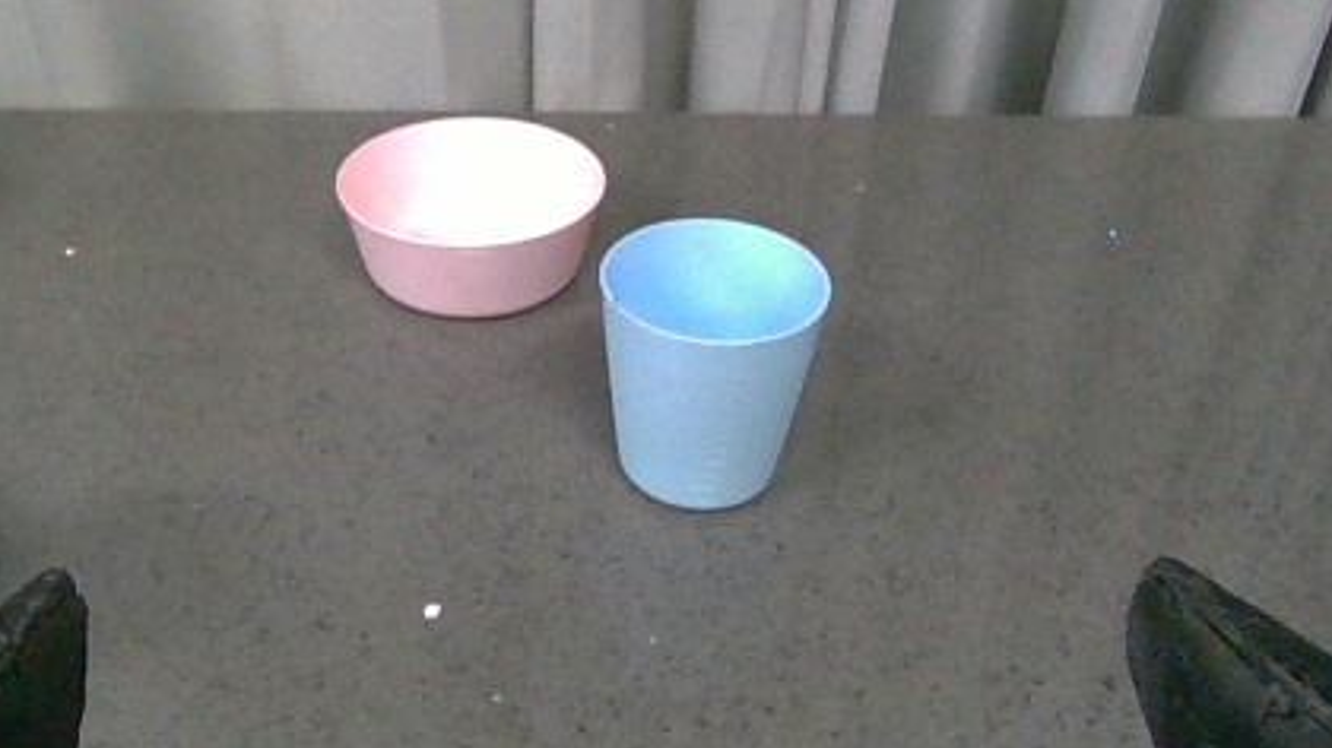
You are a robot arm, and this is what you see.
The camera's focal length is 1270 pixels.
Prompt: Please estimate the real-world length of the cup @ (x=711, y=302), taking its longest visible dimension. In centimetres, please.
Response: 10.3

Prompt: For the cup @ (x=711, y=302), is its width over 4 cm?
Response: Yes.

